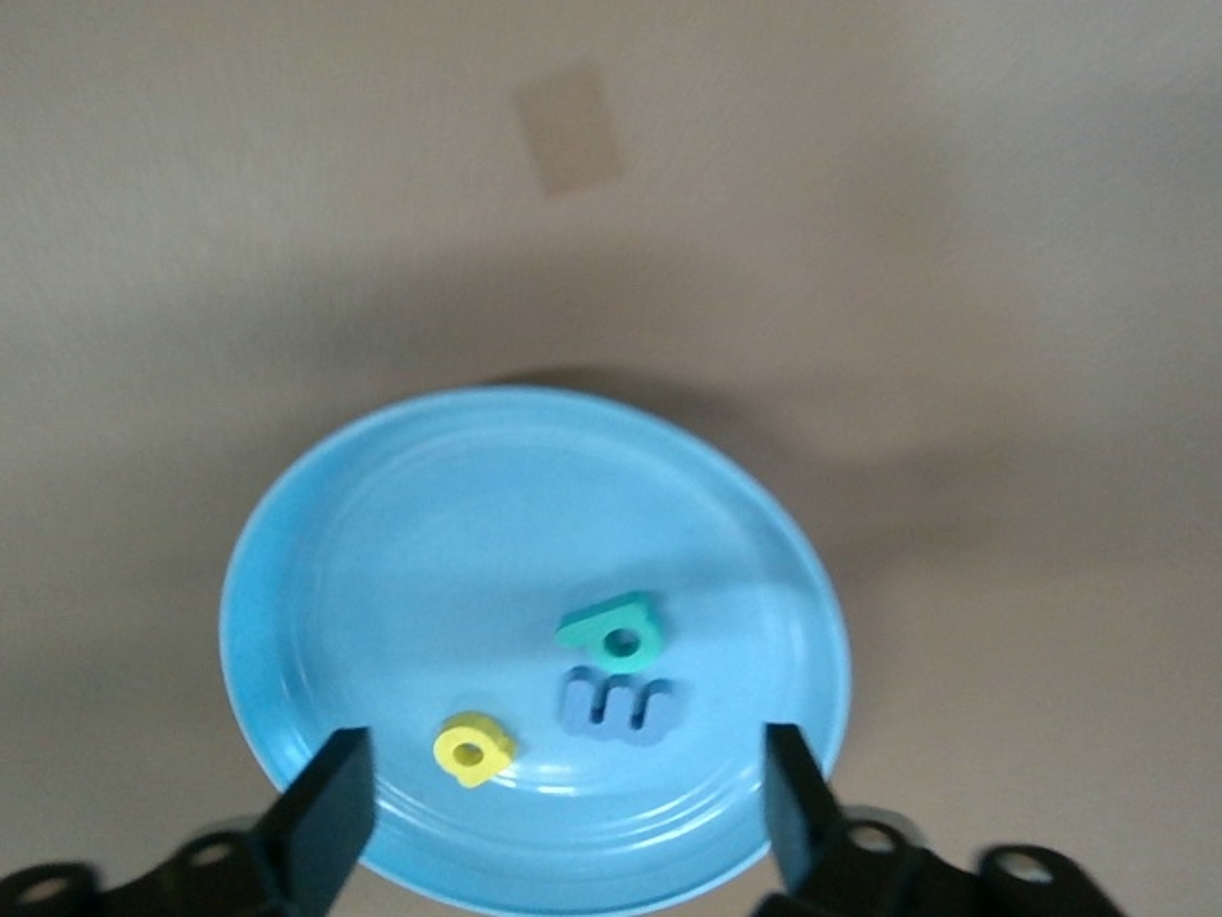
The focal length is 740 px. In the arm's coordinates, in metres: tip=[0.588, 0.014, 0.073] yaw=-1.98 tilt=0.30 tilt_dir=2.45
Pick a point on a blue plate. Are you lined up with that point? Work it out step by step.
Blue plate: at (384, 554)
Going straight down, the gripper lands at: (605, 572)
Offset right in the picture ≈ -0.071 m
Offset up in the picture ≈ 0.006 m
Picture right, in the arm's axes = (cos(yaw), sin(yaw)) = (cos(-1.98), sin(-1.98)) = (-0.398, -0.917)
Picture up, in the arm's axes = (-sin(yaw), cos(yaw)) = (0.917, -0.398)
Move = offset right · picture right + offset up · picture up = -0.071 · (-0.398, -0.917) + 0.006 · (0.917, -0.398) = (0.034, 0.063) m
Target = tip + move = (0.588, 0.014) + (0.034, 0.063) = (0.622, 0.077) m
Length of the move = √(0.034² + 0.063²) = 0.072 m
Lined up (within 0.02 m)? 0.072 ≥ 0.02, so no
